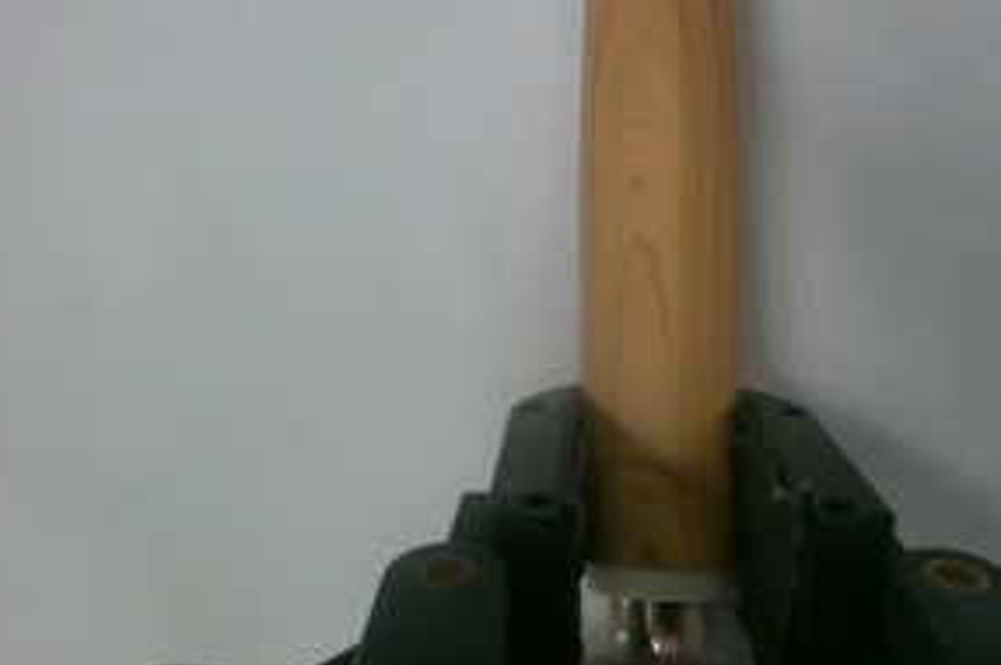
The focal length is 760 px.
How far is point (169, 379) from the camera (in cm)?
13.7
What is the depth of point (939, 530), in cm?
10.7
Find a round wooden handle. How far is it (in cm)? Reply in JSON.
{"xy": [659, 264], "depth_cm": 9.0}
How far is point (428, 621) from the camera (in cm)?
6.4
